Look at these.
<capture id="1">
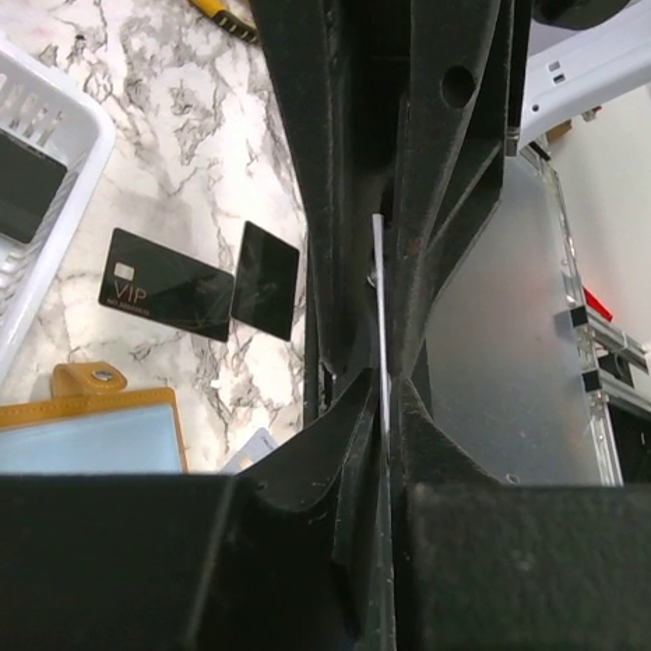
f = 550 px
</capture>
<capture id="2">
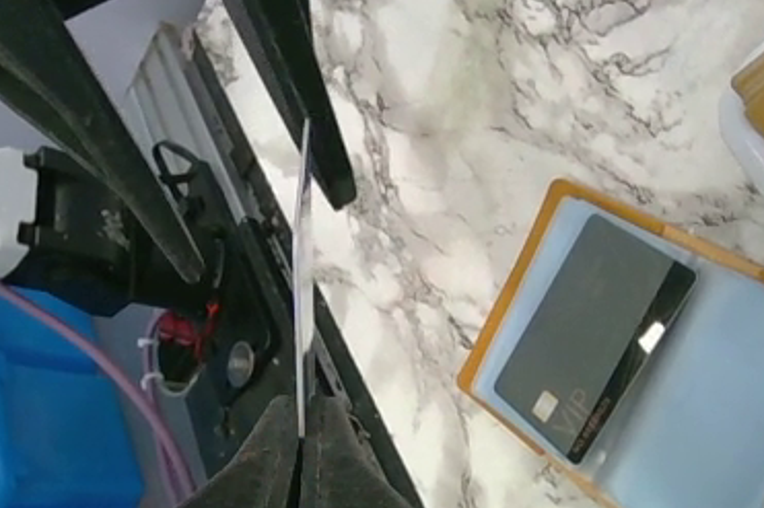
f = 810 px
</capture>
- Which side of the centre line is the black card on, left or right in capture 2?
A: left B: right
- B: right
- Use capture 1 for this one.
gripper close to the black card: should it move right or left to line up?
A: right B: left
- B: left
